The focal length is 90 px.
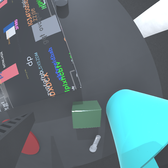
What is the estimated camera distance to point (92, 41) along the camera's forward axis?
0.371 ft

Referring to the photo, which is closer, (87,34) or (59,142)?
(87,34)

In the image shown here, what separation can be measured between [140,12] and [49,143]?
1509 mm

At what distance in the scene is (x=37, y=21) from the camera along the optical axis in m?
0.078

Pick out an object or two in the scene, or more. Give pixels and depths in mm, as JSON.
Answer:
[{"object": "bolt", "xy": [95, 144], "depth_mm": 134}, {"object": "box", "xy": [25, 53], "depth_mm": 85}, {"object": "cup", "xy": [142, 126], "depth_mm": 47}, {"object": "block", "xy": [86, 114], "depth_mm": 99}]

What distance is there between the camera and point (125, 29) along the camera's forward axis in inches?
4.41

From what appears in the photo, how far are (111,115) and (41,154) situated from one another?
0.175 m

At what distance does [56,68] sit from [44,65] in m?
0.013

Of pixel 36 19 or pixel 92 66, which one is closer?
pixel 36 19

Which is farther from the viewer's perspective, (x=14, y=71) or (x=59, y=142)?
(x=59, y=142)

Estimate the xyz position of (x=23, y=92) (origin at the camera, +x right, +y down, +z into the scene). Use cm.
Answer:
(-7.0, 1.0, 9.3)

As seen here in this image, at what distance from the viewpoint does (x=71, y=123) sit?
0.133 m

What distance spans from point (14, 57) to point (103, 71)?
11.3 centimetres

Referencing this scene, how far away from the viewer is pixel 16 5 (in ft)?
0.226

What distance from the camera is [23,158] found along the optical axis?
0.495 feet

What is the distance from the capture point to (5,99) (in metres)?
0.092

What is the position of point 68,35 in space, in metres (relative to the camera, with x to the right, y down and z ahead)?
(-0.020, -0.064, 0.109)

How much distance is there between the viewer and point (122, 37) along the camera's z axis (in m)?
0.114
